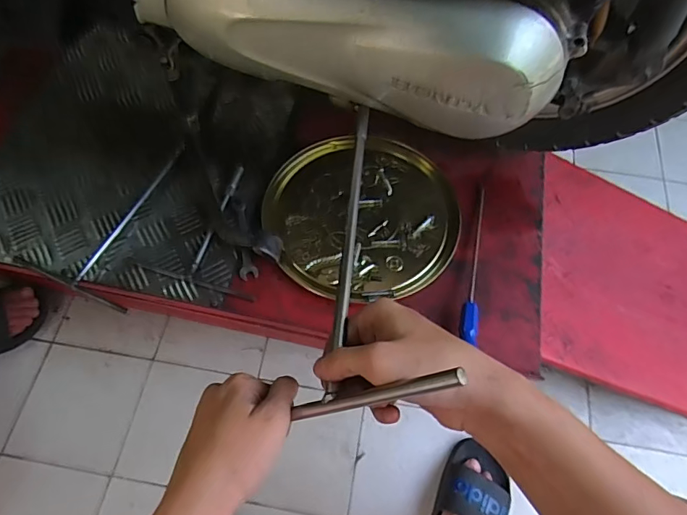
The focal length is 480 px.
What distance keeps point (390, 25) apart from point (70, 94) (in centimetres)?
61.8

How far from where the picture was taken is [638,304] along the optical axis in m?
0.872

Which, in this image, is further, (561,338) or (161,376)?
(161,376)

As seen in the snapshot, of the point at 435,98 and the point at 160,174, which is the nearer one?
the point at 435,98

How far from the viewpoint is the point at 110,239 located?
634mm

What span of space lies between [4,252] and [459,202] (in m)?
0.613

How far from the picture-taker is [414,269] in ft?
2.029

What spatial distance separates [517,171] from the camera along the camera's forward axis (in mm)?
699

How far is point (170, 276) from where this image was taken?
609 mm

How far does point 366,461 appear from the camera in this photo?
0.811m

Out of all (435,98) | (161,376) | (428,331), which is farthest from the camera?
(161,376)

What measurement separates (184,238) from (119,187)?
133mm

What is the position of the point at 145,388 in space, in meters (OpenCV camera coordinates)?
(-0.360, 0.238, 0.868)

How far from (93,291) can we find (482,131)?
494mm

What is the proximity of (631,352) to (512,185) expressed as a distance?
38.6 centimetres

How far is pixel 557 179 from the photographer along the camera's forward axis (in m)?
0.889

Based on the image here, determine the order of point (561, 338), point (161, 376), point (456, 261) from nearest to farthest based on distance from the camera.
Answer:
point (456, 261) → point (561, 338) → point (161, 376)

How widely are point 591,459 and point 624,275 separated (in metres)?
0.728

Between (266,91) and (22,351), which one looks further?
(22,351)

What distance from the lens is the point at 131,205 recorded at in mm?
661

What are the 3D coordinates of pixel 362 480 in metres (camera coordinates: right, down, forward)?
(0.032, 0.374, 0.800)

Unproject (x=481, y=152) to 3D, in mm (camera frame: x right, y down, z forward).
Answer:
(208, -160, 723)

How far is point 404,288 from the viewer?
606 millimetres
